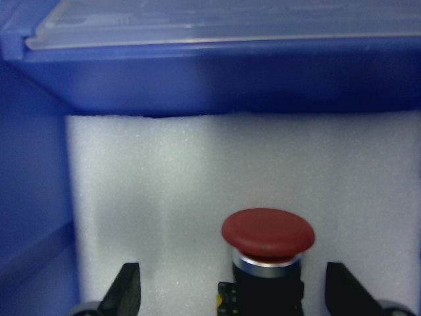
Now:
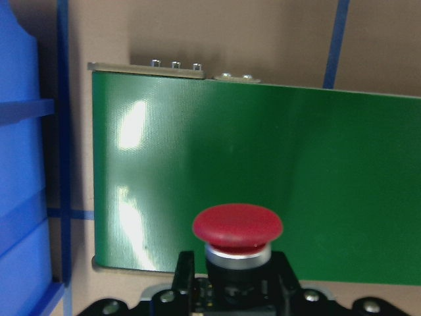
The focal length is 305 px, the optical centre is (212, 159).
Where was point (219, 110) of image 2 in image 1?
out of view
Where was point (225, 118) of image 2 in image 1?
out of view
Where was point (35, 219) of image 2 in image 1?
out of view
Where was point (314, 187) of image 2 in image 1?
out of view
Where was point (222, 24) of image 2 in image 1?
out of view
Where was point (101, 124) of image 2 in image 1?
out of view
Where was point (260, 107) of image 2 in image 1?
out of view
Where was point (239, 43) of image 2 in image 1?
out of view
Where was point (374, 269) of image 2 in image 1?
out of view
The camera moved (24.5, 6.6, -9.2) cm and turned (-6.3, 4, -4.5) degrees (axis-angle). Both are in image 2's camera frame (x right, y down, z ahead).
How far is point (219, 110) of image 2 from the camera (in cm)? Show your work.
Same point in image 1: out of view, so can't triangulate
Estimated depth ≈ 21.4 cm
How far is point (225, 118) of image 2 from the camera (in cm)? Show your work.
Same point in image 1: out of view, so can't triangulate
Estimated depth ≈ 21.5 cm
